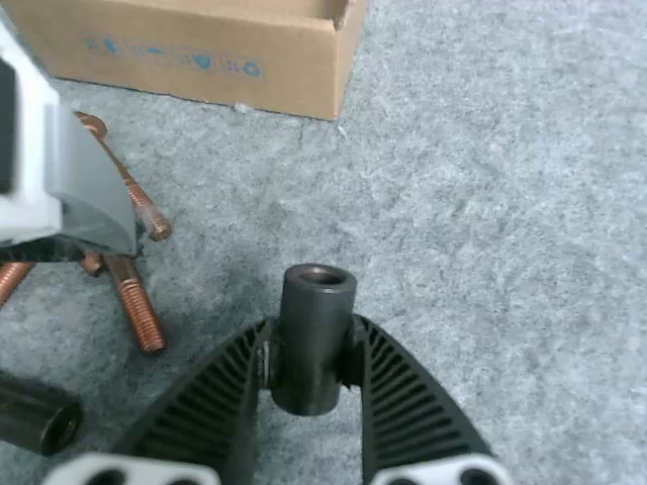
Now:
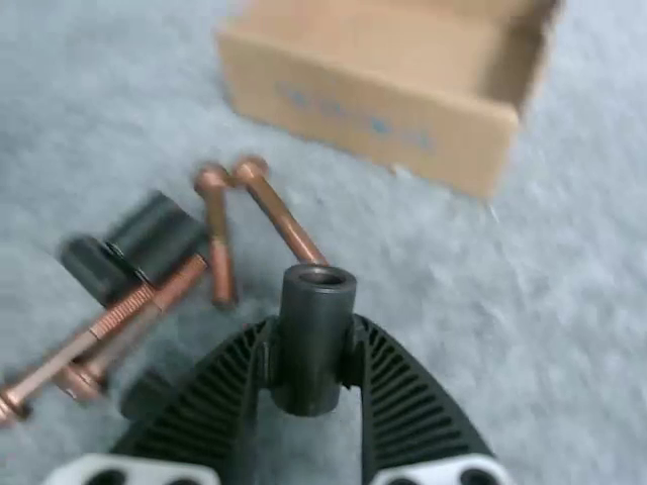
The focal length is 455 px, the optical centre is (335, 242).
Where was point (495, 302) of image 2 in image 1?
[352, 220]
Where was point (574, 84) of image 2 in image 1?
out of view
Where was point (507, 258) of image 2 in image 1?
[360, 174]
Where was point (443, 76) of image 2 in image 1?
out of view
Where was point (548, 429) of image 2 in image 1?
[412, 330]
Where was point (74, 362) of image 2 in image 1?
out of view
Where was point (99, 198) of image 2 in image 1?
out of view
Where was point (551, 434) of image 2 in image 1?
[416, 334]
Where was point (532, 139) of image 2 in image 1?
[374, 52]
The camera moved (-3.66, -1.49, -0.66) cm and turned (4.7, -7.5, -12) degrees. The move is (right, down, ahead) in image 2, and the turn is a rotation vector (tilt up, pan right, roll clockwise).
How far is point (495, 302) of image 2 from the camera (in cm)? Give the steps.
Same point in image 1: (352, 220)
Lens distortion: small
Corrected for the turn = (352, 220) rotated by (-4.7, 7.5, 12) degrees = (412, 267)
Shift in x = 412 - 495 = -83 px
Pixels from centre = 412 - 335 = 77 px
Depth = (focal length · move right - pixels from centre · move ahead) / shift = (455 · (-3.66) - 77 · (-0.66)) / (-83) = (-1665.3 - (-50.82)) / (-83) = -1614.48 / (-83) = 19.5 cm
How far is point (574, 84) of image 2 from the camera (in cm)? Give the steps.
Same point in image 1: out of view, so can't triangulate
Depth ≈ 27.6 cm
